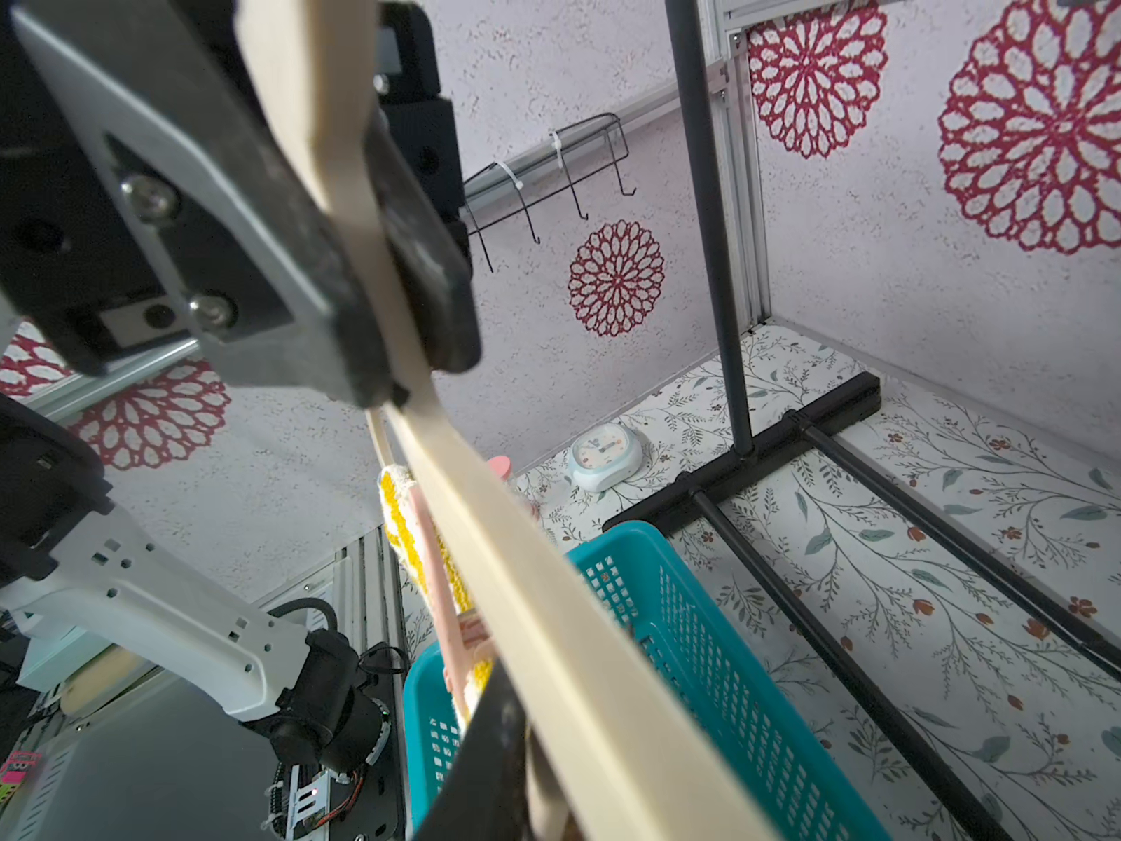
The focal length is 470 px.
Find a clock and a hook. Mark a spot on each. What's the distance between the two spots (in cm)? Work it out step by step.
Clock: at (605, 453), depth ≈ 67.1 cm
Hook: at (563, 167), depth ≈ 62.1 cm
Difference across the image ≈ 36.1 cm
Depth difference = 67.1 - 62.1 = 5.0 cm
Distance = sqrt(difference across the image^2 + depth difference^2) = sqrt(36.1^2 + 5.0^2) = 36.4 cm
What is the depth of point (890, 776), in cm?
35.0
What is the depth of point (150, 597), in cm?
31.7
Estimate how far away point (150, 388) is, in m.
0.564
